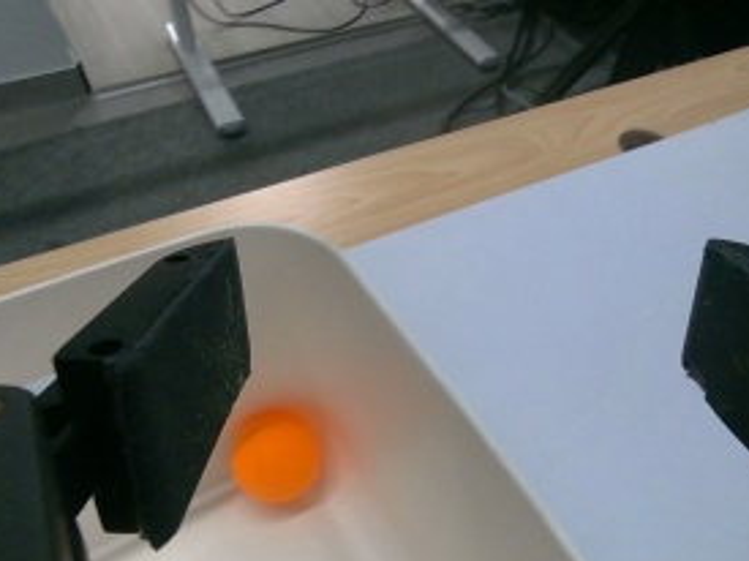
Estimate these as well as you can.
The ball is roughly 3.8 cm across.
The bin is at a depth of 17.9 cm.
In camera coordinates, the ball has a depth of 26.5 cm.
